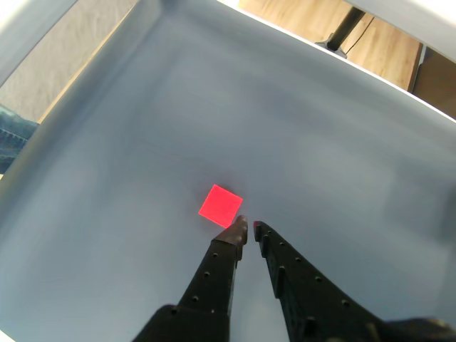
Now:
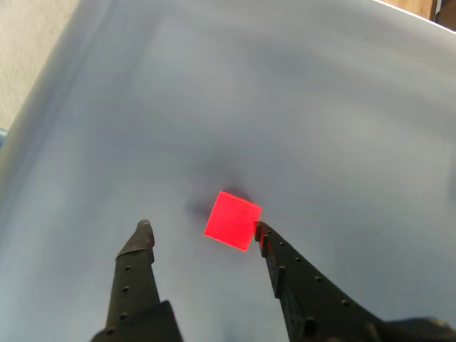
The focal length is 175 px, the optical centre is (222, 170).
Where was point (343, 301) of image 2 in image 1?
on the gripper
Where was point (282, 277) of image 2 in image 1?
on the gripper
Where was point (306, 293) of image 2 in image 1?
on the gripper
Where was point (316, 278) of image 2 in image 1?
on the gripper
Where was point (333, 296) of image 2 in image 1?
on the gripper
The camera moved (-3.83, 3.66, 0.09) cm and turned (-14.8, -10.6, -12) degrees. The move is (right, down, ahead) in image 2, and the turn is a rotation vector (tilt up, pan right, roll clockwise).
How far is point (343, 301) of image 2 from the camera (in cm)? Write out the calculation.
Match in image 1: it moves with the camera, so can't triangulate
Estimated depth ≈ 6.3 cm
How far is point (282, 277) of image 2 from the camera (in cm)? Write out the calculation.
Match in image 1: it moves with the camera, so can't triangulate
Estimated depth ≈ 8.0 cm
